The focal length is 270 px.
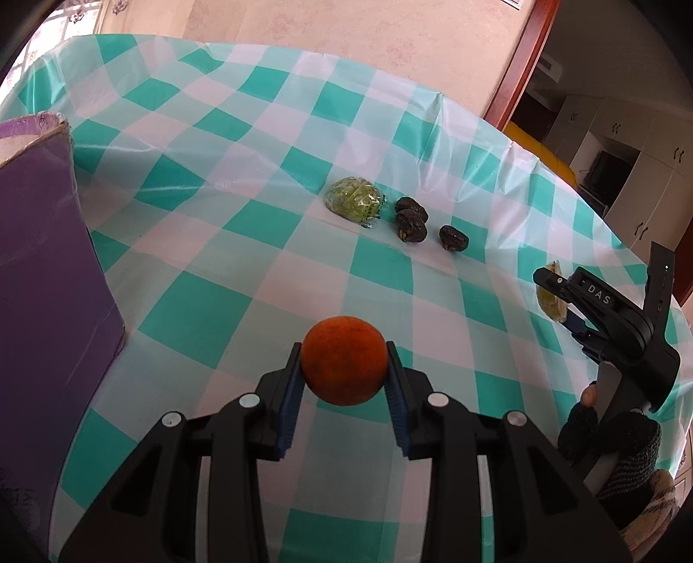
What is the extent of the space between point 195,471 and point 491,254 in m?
0.376

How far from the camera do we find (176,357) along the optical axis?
122mm

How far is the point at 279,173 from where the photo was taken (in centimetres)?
26.8

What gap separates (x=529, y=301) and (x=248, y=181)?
0.374 meters

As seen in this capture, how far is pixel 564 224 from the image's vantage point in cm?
31.5

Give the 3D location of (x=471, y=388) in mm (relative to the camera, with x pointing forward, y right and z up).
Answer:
(170, 92, -76)

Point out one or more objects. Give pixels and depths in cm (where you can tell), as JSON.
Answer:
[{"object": "orange", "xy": [344, 360], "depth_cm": 9.3}, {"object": "purple box", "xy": [47, 269]}, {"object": "wrapped green fruit", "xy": [353, 199], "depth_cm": 26.3}, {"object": "tablecloth", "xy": [243, 259], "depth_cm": 19.0}]

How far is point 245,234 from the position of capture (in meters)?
0.210

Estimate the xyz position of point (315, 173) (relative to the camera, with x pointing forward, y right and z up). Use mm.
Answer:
(301, -35, 133)

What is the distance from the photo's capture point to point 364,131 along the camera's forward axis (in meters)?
0.306

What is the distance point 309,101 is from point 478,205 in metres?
0.272

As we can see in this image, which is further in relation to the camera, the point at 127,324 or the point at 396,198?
the point at 396,198

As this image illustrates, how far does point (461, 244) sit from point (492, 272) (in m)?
0.065

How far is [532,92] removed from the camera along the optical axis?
8.454 ft

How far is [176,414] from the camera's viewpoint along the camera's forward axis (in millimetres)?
63

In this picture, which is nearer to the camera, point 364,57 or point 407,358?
point 407,358

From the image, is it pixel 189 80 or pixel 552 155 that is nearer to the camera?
pixel 189 80

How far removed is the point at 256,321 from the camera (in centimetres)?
15.7
